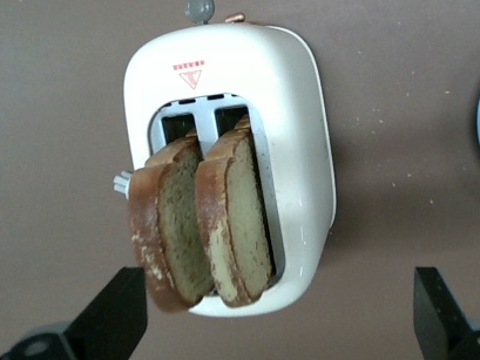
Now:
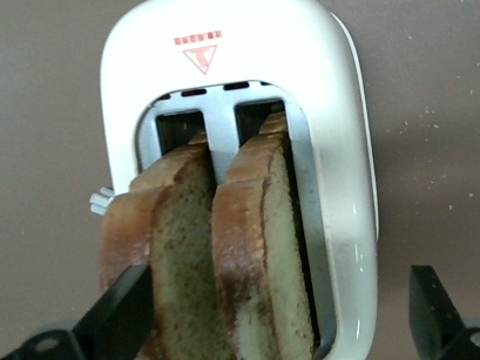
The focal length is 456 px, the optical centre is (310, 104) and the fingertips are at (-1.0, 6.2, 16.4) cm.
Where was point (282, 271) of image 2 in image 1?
[243, 218]
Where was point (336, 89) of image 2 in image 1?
[282, 99]
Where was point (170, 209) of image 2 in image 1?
[171, 178]
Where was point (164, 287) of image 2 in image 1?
[167, 225]
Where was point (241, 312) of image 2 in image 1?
[212, 236]
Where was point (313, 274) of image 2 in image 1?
[271, 227]
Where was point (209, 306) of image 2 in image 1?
[198, 244]
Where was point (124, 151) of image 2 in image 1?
[141, 141]
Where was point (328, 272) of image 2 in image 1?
[278, 224]
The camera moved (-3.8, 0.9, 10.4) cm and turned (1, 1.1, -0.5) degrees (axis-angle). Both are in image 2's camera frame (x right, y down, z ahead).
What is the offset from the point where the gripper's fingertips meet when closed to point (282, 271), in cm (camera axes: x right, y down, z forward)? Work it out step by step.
Same point in image 1: (243, 218)
Lens distortion: small
Without the rotation = (243, 218) rotated by (-1, -1.1, 0.5) degrees = (233, 226)
Parallax in x = 233 - 282 = -49 px
Pixels from centre = 233 - 310 = -77 px
Depth = (focal length * move right - pixels from centre * move ahead) / parallax = (456 * (-3.8) - (-77) * 10.4) / (-49) = (-1732.8 - (-800.8)) / (-49) = -932 / (-49) = 19.0 cm
Right of the camera = (x - centre x) * depth / focal length = (282 - 310) * 19.0 / 456 = -1.2 cm
Down from the camera = (y - centre y) * depth / focal length = (271 - 104) * 19.0 / 456 = 7.0 cm
From the fingertips = (right, down, depth) - fingertips = (-1.2, 7.0, 19.0) - (-1.0, 6.2, 16.4) = (-0.2, 0.8, 2.6) cm
Between the fingers? no
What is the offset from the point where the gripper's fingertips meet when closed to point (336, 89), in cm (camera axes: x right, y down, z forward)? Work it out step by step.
Same point in image 1: (282, 99)
Lens distortion: small
Without the rotation = (282, 99) rotated by (-1, -1.1, 0.5) degrees = (273, 107)
Parallax in x = 273 - 336 = -63 px
Pixels from centre = 273 - 310 = -37 px
Depth = (focal length * move right - pixels from centre * move ahead) / parallax = (456 * (-3.8) - (-37) * 10.4) / (-63) = (-1732.8 - (-384.8)) / (-63) = -1348 / (-63) = 21.4 cm
Right of the camera = (x - centre x) * depth / focal length = (336 - 310) * 21.4 / 456 = 1.2 cm
Down from the camera = (y - centre y) * depth / focal length = (89 - 104) * 21.4 / 456 = -0.7 cm
From the fingertips = (right, down, depth) - fingertips = (1.2, -0.7, 21.4) - (-1.0, 6.2, 16.4) = (2.2, -6.9, 5.0) cm
Between the fingers? no
